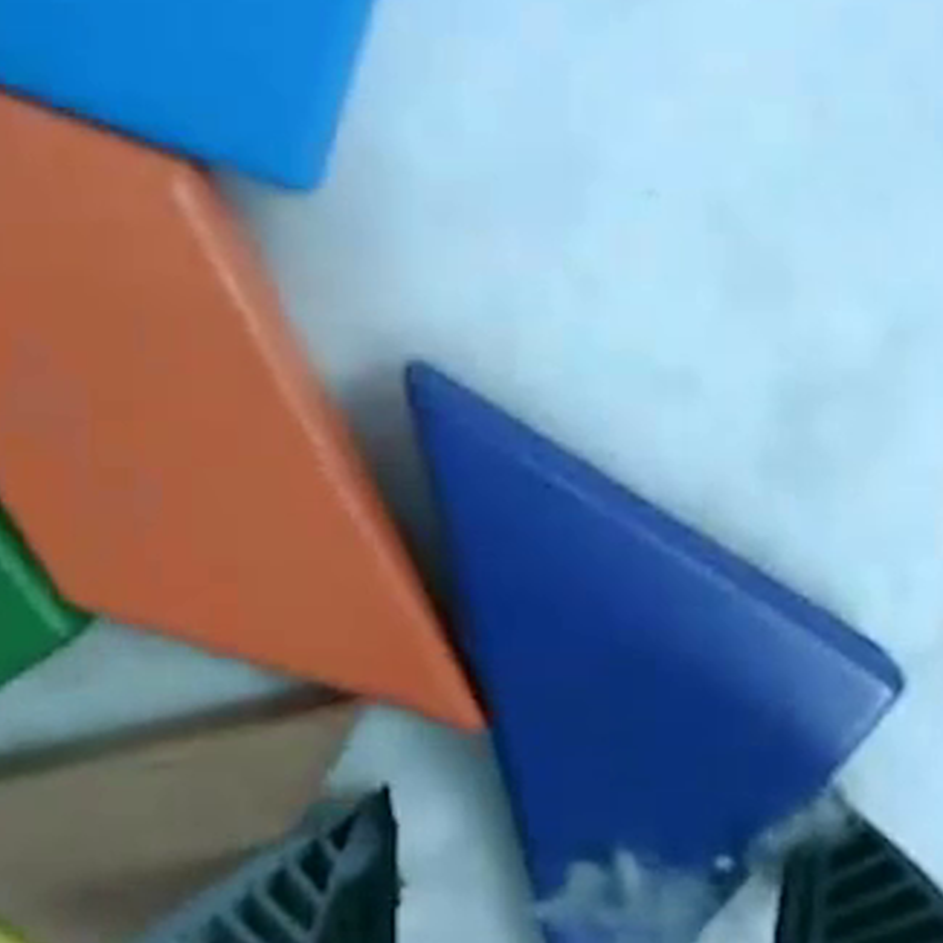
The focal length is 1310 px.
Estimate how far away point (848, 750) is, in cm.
10.3
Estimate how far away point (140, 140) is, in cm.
8.4
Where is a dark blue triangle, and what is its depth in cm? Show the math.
Pixel: (631, 680)
Edges: (488, 717), (837, 617)
Size in the image = √((837 − 488)² + (717 − 617)²) = 363 px
Physical size ≈ 2.8 cm
Depth = focal length × physical size ÷ size in the image = 1310 × 2.8 ÷ 363 = 10.1 cm
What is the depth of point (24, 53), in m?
0.082
